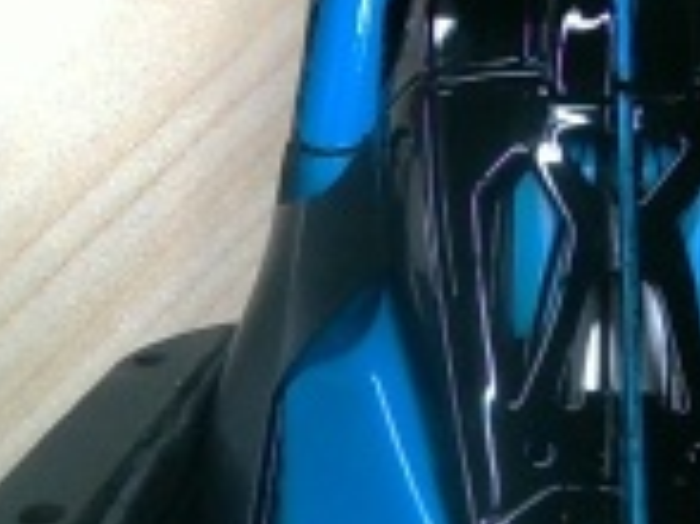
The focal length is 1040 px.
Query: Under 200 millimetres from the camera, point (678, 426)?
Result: Yep.
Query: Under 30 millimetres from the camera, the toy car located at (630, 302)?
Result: Nope.
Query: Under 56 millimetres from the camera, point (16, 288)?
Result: Nope.
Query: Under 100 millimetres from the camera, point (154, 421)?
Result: Yep.
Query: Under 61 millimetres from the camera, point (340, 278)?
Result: Nope.
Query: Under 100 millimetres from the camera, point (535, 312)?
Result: Yep.
